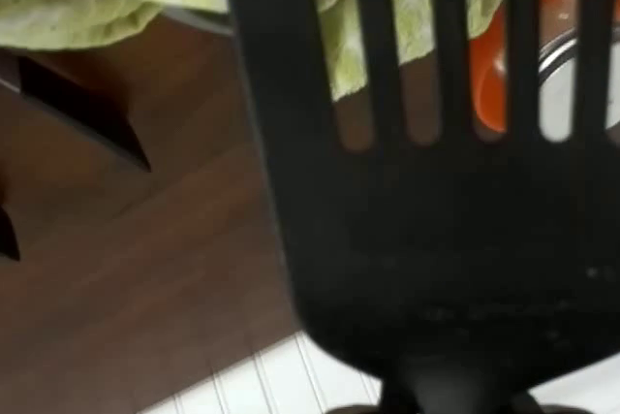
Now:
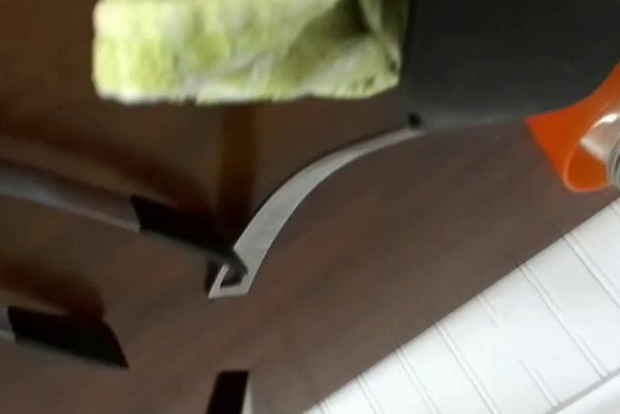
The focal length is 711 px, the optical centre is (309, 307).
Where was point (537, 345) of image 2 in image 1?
hidden
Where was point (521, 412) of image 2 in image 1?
hidden
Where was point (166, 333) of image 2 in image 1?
[77, 236]
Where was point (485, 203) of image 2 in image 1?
hidden
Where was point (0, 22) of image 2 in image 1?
out of view
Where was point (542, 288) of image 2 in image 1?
hidden
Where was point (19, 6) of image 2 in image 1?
out of view
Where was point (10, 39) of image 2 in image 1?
out of view
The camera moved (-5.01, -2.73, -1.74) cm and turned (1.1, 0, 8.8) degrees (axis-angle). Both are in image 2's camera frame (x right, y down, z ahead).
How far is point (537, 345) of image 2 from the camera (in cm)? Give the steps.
Same point in image 1: hidden, so can't triangulate
Depth by eye ~ 57.8 cm
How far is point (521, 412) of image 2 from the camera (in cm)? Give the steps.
Same point in image 1: hidden, so can't triangulate
Depth by eye ~ 57.4 cm
